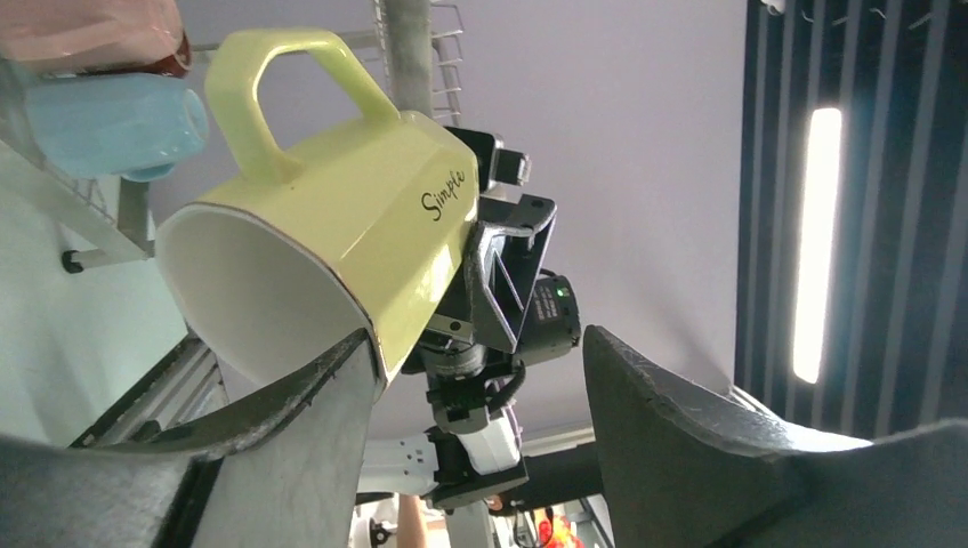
If a robot correctly reported which side of the light blue cup the mug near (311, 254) is on, what did it report, right or left?
=> right
Which side edge, right or left, would the mug leave the frame through if it took the shortest horizontal path out?
=> left
To focus on the light blue cup instead of the mug, should a photographer set the lens farther or nearer?
=> farther
Working up from the photo's lower edge, would the light blue cup be met sooner than the mug?
=> no
Suppose the light blue cup and the mug were shifted, keeping their distances from the camera, so it looked straight through both. Which would be in front, the mug or the light blue cup?
=> the mug
Calling sorted(objects, key=lambda o: o.y) on pixel coordinates with y pointing down, which is last, the mug or the light blue cup?
=> the mug
